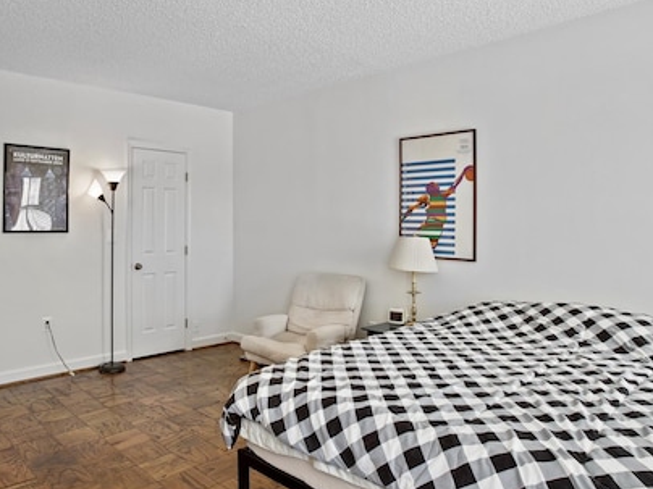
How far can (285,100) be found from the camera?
4938 millimetres

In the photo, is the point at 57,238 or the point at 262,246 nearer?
the point at 57,238

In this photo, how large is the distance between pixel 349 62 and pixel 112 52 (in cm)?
171

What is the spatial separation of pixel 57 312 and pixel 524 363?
3629 mm

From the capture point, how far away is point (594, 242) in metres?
3.18

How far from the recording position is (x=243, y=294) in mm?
5505

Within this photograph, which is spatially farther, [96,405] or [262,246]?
[262,246]

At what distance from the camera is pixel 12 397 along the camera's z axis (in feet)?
12.1

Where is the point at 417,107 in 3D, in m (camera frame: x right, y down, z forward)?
(0.67, -1.03, 3.95)

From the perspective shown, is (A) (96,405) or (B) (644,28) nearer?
(B) (644,28)

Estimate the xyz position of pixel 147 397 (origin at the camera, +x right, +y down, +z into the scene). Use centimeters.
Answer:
(-133, 114, 379)

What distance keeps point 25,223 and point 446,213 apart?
329cm

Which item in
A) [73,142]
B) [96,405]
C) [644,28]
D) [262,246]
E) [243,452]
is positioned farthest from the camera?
[262,246]

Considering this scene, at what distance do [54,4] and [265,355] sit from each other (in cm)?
268

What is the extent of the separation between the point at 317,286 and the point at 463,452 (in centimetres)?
298

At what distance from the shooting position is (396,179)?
4.10 meters

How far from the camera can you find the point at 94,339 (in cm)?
449

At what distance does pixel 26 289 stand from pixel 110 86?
1860 millimetres

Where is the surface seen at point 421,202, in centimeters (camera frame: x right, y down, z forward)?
(69, -32, 395)

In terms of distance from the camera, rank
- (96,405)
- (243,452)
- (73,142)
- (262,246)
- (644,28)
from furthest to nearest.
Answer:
(262,246)
(73,142)
(96,405)
(644,28)
(243,452)

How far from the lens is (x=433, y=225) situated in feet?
12.7

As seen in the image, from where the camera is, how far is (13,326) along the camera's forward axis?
4.00 meters

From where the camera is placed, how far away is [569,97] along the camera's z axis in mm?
3233
